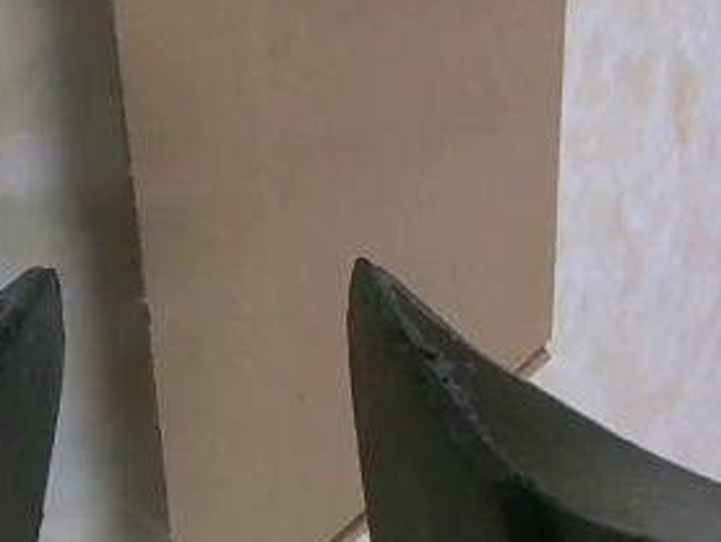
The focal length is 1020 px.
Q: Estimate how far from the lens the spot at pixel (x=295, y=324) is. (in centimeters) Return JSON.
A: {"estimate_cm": 21.6}
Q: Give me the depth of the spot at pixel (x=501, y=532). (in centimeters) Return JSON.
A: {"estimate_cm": 7.3}
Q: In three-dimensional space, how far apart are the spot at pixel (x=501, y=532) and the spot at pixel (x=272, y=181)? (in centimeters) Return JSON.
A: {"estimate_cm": 13.3}
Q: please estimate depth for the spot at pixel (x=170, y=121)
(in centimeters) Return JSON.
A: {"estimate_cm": 17.1}
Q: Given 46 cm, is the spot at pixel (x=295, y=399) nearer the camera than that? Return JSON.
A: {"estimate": true}
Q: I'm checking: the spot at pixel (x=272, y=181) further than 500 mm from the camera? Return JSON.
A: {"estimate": false}
